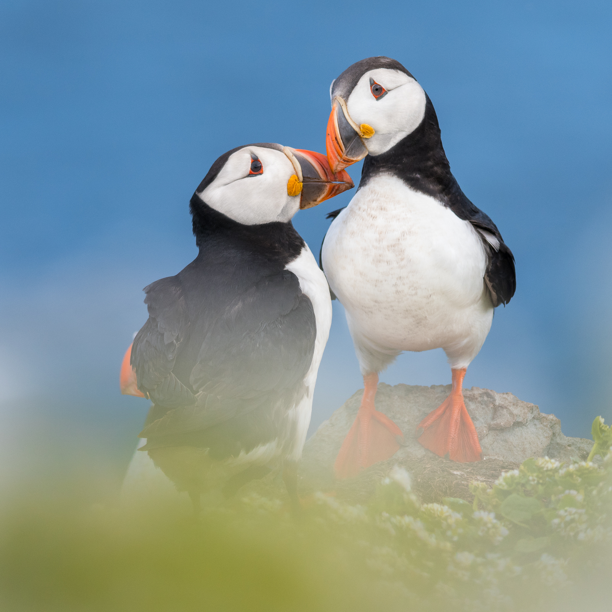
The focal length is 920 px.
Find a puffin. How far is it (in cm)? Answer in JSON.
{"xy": [406, 255], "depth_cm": 50.8}
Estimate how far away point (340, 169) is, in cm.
49.8
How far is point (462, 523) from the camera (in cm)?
37.9
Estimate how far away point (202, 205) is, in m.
0.490
